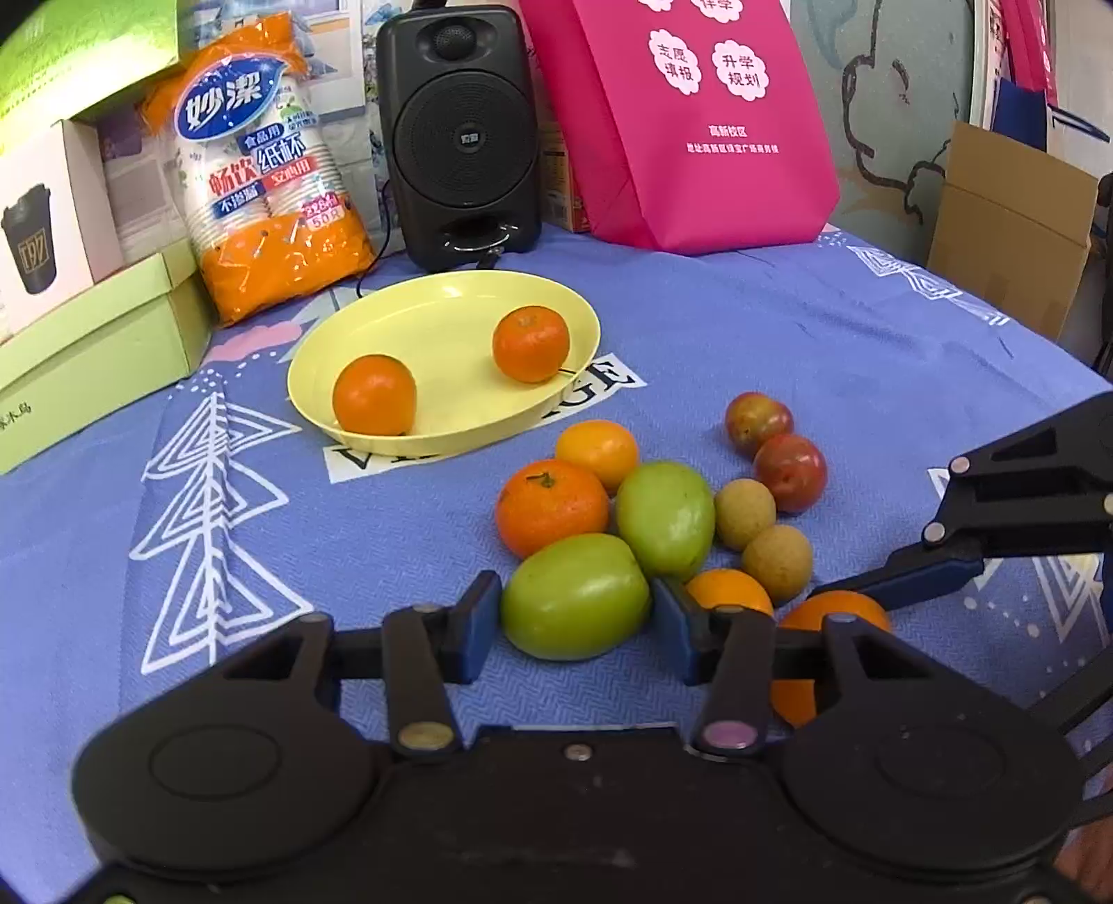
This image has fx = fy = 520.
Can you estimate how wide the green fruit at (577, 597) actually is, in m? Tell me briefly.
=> The green fruit at (577, 597): about 0.043 m.
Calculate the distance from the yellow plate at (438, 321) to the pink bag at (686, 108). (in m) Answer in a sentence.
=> It comes to 0.294 m.
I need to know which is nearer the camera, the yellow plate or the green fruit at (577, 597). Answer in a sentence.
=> The green fruit is nearer.
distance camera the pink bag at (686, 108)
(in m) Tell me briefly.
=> Roughly 0.377 m from the viewpoint.
